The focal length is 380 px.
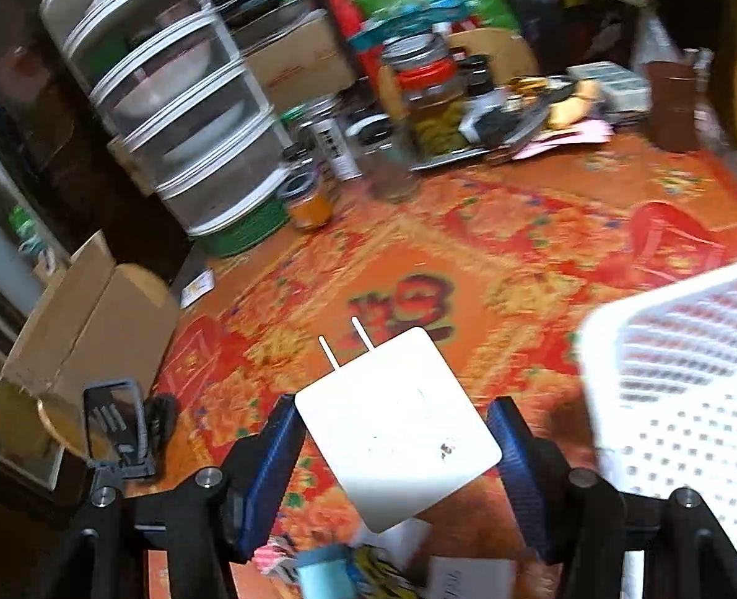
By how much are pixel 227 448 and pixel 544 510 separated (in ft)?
1.23

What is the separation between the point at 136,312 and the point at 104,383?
0.507 ft

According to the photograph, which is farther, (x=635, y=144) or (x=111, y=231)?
(x=111, y=231)

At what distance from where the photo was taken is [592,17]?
635 mm

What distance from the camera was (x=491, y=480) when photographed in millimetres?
246

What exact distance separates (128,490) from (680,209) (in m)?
0.76

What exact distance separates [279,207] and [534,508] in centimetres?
61.2

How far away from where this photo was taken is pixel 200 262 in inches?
26.88

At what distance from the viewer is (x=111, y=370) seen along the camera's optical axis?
423 mm

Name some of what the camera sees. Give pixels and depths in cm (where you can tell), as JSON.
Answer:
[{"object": "brown mug", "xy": [676, 111], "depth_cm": 33.1}, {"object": "desk", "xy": [531, 236], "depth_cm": 38.7}, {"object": "white perforated basket", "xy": [735, 347]}, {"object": "small blue-lidded pot", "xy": [322, 577], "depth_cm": 21.3}]

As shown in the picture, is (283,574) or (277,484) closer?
(277,484)

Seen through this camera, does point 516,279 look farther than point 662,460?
Yes

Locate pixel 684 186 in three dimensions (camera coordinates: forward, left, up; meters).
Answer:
(0.330, -0.382, 0.142)

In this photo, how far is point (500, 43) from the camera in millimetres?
751

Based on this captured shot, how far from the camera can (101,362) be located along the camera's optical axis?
1.347 ft

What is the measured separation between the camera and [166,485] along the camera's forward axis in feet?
1.19

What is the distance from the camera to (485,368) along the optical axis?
310 millimetres

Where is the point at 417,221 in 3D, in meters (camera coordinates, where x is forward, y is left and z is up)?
(0.483, -0.063, 0.101)
